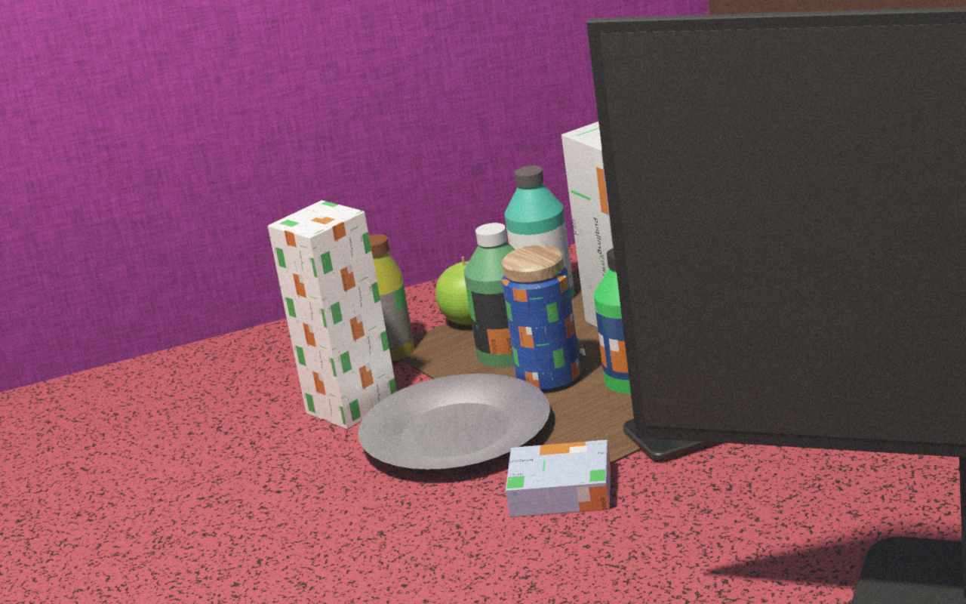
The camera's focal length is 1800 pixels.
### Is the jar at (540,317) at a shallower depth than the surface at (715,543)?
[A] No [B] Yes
A

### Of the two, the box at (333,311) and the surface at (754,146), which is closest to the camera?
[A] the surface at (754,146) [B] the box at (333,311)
A

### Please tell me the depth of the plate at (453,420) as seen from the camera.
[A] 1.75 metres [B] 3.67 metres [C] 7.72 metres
A

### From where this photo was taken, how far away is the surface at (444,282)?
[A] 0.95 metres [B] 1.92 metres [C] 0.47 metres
B

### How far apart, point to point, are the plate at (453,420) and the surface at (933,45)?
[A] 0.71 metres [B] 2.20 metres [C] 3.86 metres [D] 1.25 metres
A

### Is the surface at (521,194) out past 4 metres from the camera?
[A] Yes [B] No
B

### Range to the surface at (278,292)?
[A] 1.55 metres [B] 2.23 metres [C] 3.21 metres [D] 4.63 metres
B

